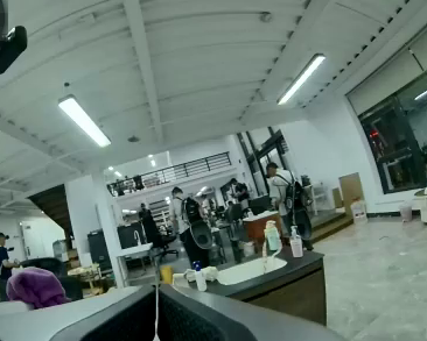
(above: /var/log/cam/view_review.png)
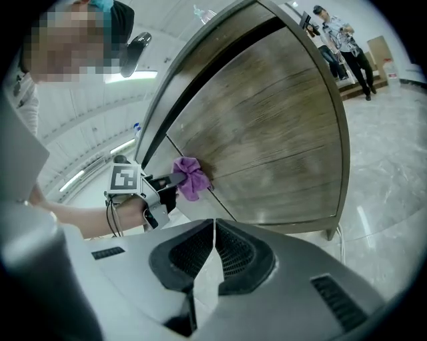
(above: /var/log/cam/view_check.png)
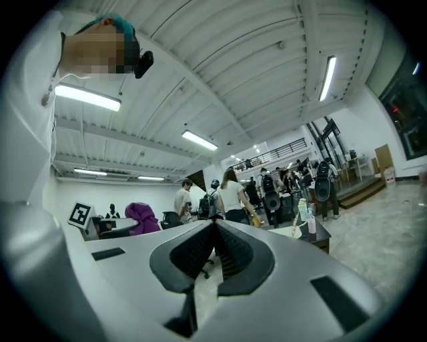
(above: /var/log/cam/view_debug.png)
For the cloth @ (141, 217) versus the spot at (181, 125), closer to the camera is the cloth @ (141, 217).
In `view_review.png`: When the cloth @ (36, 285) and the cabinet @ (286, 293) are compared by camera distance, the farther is the cabinet.
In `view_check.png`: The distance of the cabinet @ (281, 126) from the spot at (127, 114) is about 13.2 ft.
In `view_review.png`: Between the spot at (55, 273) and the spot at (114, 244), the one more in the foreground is the spot at (55, 273).
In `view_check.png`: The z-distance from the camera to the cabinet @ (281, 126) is 0.5 ft.
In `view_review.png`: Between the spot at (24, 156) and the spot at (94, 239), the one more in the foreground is the spot at (24, 156).
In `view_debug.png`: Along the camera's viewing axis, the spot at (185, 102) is 5.1 ft out.
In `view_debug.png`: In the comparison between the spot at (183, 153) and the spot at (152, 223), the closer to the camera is the spot at (152, 223).
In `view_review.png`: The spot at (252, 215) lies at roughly 11.4 ft from the camera.
